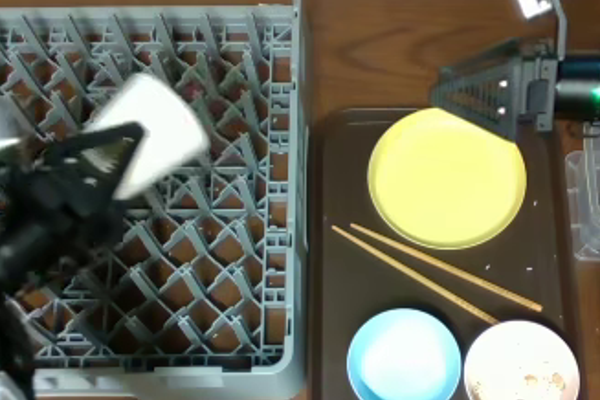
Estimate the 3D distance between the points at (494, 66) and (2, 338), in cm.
41.6
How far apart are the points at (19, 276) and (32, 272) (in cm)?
1.1
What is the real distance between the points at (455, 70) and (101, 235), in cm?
34.9
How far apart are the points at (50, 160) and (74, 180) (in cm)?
2.2
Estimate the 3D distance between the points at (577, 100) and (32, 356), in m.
0.472
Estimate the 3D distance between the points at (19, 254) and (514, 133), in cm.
39.0
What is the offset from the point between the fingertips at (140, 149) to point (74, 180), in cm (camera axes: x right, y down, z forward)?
-3.4, 3.2, -5.9
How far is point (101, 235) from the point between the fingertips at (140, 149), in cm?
7.8
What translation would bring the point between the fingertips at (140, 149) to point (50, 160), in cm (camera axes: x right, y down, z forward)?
-4.8, 1.9, -7.0
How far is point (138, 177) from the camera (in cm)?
70.7
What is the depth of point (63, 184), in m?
0.612
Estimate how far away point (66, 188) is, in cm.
61.2
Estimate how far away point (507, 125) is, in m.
0.666
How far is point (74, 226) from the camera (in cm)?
60.9
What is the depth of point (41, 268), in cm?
64.0
